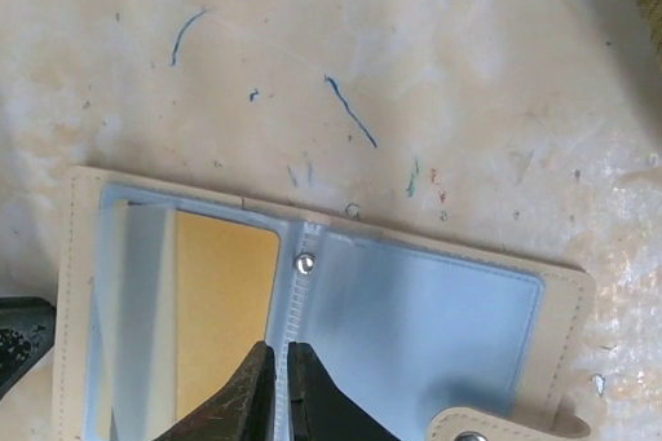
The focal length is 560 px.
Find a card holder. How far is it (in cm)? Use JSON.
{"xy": [440, 322], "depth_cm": 16.2}
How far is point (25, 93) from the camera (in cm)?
18.3
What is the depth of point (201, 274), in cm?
17.5
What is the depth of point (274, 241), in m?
0.168
